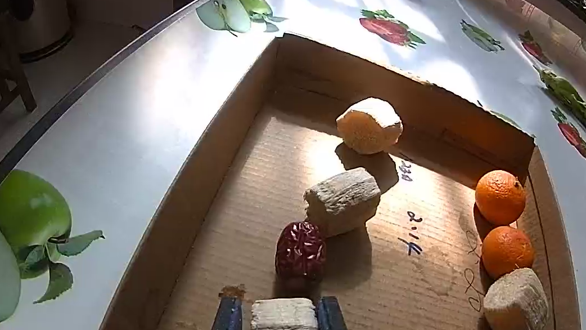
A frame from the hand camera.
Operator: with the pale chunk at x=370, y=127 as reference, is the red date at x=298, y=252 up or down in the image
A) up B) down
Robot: B
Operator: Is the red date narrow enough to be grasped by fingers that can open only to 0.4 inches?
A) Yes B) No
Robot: B
